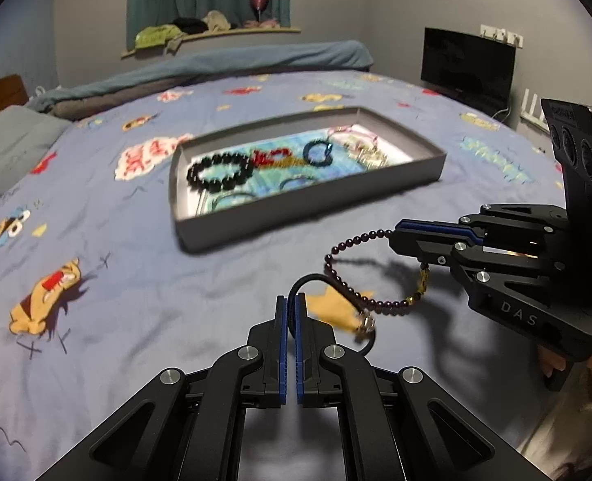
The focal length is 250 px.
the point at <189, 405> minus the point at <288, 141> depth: -28.3 cm.
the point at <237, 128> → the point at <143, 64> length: 213.1 cm.
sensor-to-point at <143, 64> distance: 145.2 cm.
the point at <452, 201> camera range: 22.8 cm.
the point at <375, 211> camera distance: 22.3 cm.
